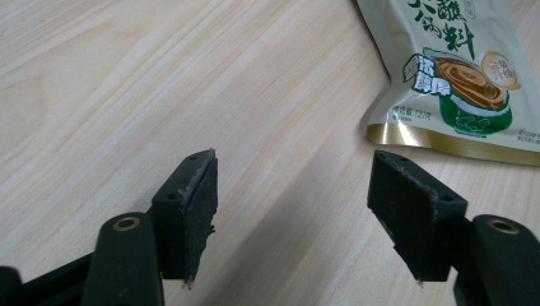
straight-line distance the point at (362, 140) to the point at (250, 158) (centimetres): 6.1
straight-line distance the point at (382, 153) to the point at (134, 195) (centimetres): 10.5
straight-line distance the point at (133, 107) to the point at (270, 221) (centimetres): 8.8
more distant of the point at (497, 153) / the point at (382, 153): point at (497, 153)
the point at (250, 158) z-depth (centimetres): 13.6
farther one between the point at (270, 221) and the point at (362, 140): point at (362, 140)
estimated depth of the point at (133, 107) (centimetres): 13.7
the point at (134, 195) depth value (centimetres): 12.3
